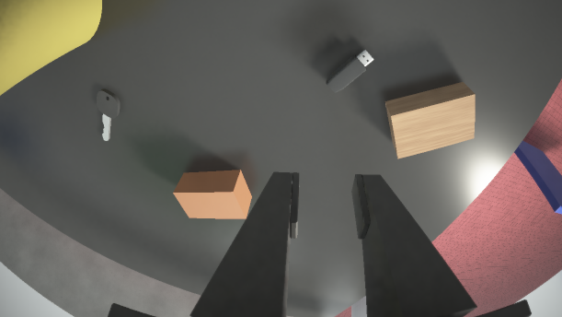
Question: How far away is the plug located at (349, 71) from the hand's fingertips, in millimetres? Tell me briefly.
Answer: Measured at the fingertips, my distance to the plug located at (349, 71) is 78 millimetres.

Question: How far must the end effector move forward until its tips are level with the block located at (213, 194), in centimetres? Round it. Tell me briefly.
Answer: The approach depth from the fingertips to the block located at (213, 194) is about 6 centimetres.

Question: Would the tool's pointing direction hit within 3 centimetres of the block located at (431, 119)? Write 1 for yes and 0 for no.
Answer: 0

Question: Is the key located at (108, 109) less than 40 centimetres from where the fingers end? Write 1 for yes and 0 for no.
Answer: 1

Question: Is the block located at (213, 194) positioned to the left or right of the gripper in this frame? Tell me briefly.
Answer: For alignment with the block located at (213, 194), the direction of travel is left.

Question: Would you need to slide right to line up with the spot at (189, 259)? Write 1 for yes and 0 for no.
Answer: 0

